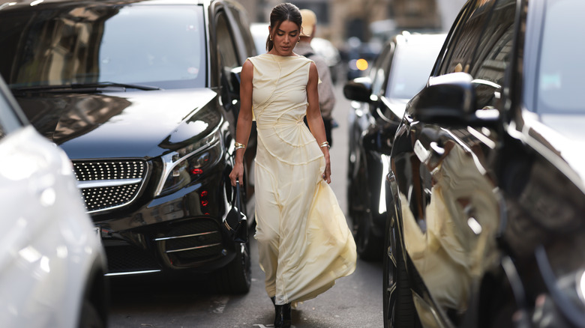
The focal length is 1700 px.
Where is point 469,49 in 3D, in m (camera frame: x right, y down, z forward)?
(0.78, -0.51, 7.52)

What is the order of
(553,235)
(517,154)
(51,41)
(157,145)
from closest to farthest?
(553,235), (517,154), (157,145), (51,41)

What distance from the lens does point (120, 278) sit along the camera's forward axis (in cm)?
991

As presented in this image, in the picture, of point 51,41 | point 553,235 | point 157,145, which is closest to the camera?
point 553,235

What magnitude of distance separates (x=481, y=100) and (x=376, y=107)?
6622mm

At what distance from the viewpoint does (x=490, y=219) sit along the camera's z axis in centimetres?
460

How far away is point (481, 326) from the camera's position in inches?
177

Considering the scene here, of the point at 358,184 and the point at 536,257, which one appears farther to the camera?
the point at 358,184

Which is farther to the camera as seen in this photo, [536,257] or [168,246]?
[168,246]

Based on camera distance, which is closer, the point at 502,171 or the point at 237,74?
the point at 502,171

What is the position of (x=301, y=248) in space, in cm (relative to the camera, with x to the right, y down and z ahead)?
(5, 48, 970)

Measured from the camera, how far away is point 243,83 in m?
9.64

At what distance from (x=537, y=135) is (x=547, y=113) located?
0.45 m

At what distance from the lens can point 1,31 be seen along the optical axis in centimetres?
1272

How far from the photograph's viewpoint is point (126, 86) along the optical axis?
11630 mm

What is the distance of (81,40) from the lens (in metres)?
12.3

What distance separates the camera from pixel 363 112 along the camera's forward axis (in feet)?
47.2

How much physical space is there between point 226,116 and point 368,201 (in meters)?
1.70

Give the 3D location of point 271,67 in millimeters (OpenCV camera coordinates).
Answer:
(-121, -544, 9598)

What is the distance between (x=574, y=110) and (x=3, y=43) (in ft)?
25.9

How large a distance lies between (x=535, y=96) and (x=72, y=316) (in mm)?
1726

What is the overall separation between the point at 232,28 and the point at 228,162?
3903 mm

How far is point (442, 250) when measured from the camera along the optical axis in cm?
552
